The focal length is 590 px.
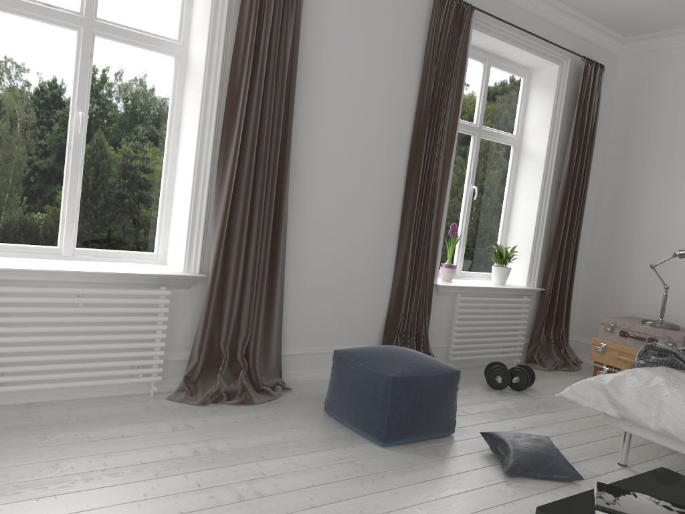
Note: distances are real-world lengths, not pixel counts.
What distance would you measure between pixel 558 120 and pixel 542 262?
1244 millimetres

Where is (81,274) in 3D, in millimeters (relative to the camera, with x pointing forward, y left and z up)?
(2971, 1305, -89)

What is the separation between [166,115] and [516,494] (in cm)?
277

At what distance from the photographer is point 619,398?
9.74 ft

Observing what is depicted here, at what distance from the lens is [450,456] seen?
294cm

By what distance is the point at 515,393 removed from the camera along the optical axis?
4233 millimetres

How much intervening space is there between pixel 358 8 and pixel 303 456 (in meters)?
2.73

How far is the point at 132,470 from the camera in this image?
238cm

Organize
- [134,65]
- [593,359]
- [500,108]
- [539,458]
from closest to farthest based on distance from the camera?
[539,458] → [134,65] → [593,359] → [500,108]

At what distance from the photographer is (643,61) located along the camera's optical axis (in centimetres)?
537

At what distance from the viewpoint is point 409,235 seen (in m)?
4.19

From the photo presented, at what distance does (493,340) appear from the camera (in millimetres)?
4858

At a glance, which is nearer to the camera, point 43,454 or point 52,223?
point 43,454

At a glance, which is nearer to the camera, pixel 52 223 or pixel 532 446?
pixel 532 446

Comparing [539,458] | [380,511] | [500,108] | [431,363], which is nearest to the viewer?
[380,511]

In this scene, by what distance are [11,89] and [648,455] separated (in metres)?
3.94

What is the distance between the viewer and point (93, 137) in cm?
331

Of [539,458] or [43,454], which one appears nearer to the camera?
[43,454]

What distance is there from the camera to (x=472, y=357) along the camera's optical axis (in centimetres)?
474

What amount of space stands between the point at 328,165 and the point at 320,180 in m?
0.11

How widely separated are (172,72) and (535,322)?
363 centimetres

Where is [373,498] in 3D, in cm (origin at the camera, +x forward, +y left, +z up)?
(240, -13, -98)

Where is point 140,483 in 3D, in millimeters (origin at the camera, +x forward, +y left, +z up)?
(2282, 779, -871)
